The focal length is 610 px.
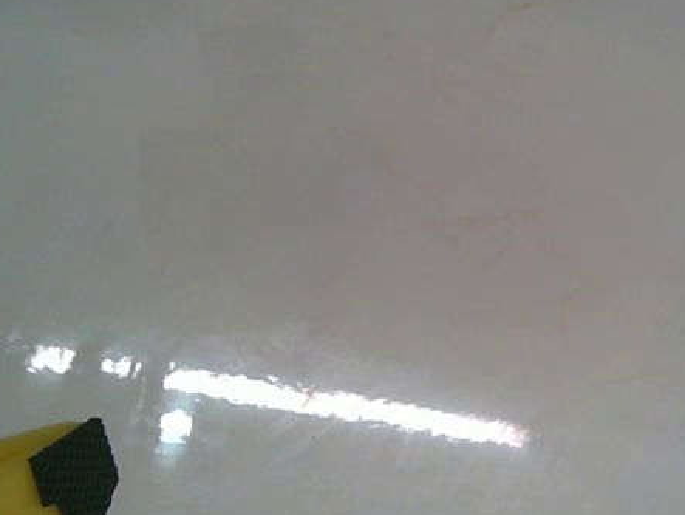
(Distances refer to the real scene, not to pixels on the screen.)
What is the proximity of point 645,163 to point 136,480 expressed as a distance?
217mm

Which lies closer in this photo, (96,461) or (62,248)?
(96,461)

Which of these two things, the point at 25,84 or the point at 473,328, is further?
the point at 473,328

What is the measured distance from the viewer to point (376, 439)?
234 millimetres

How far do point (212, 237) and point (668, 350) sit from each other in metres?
0.186

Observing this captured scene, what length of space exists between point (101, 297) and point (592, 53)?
184 mm

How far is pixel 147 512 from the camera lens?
9.06 inches

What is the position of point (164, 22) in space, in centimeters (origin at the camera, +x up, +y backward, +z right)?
(7.0, -18.2, -5.3)

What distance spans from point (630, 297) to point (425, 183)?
0.318 ft

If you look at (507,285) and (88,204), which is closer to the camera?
(88,204)

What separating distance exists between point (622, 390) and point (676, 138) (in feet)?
0.340

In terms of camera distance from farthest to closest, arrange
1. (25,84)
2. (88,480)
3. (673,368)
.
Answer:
(673,368) > (25,84) > (88,480)

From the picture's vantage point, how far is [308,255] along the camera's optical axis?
209 mm

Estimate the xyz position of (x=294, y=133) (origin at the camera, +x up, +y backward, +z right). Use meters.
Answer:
(0.040, -0.196, -0.015)

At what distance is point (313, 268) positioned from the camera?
8.28 inches

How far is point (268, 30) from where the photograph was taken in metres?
0.186

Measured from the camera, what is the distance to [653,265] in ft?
0.747

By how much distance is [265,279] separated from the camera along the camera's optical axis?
209 millimetres

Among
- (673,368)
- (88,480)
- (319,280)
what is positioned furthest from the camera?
(673,368)

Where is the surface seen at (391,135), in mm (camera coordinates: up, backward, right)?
(41, -200, 17)

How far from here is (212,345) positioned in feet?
0.702

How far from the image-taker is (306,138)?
7.75 inches

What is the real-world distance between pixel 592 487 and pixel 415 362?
105 millimetres
